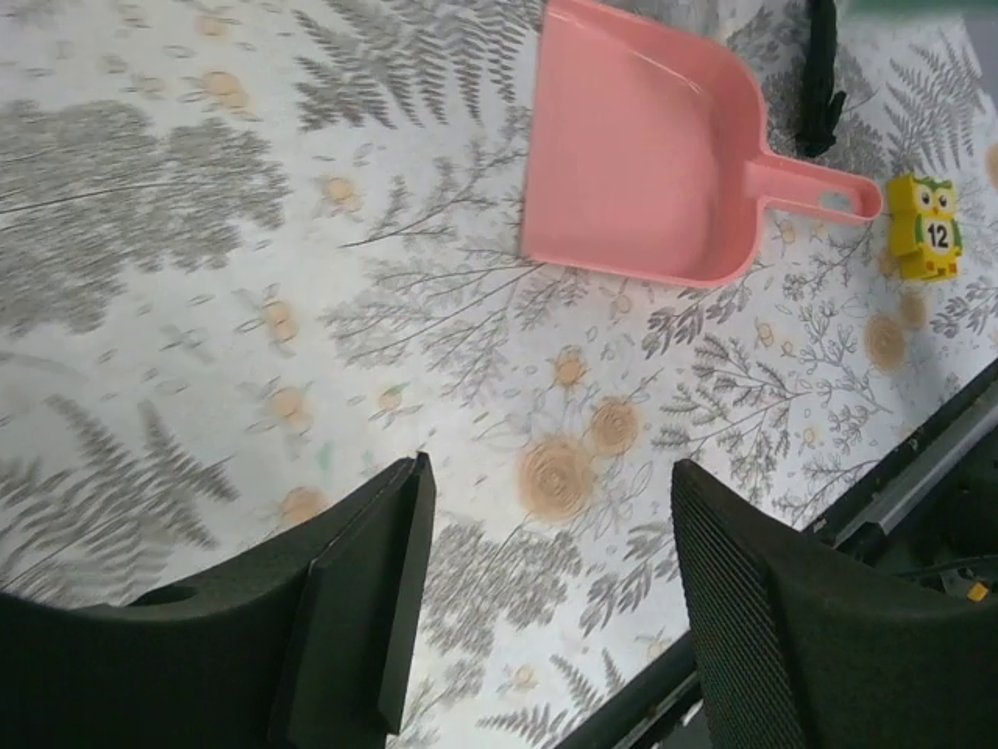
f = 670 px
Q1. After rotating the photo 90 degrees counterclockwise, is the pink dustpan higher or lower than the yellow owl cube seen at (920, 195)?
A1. lower

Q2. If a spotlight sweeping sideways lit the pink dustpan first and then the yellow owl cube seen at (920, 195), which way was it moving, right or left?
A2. right

